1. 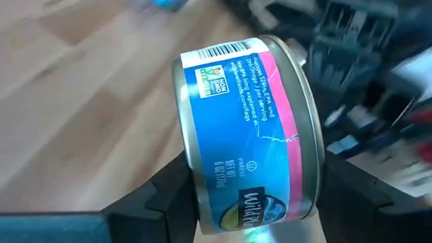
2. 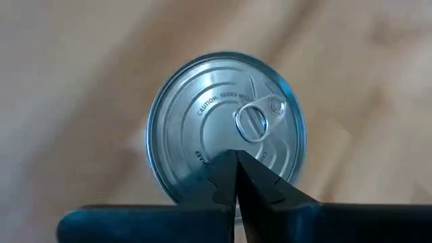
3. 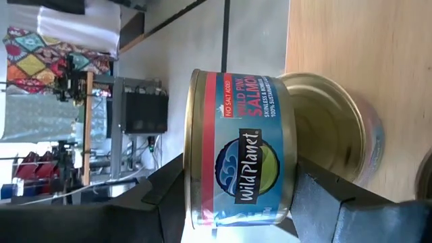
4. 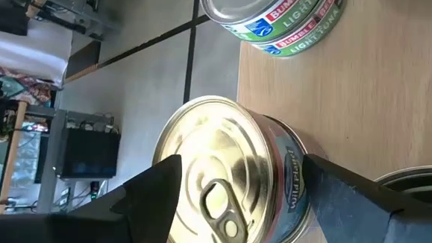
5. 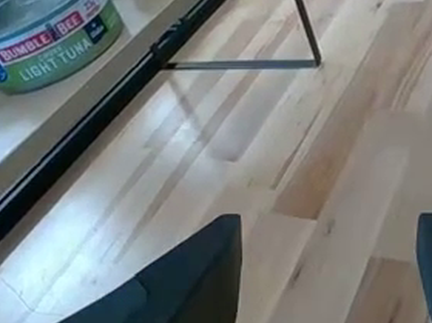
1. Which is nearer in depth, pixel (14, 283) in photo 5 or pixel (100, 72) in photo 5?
Pixel (100, 72) in photo 5.
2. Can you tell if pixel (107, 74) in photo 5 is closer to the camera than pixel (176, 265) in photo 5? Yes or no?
No.
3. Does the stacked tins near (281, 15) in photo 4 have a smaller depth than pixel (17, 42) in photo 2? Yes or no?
No.
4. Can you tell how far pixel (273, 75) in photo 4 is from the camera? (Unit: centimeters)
20.0cm.
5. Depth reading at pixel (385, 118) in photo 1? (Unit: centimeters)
27.1cm.
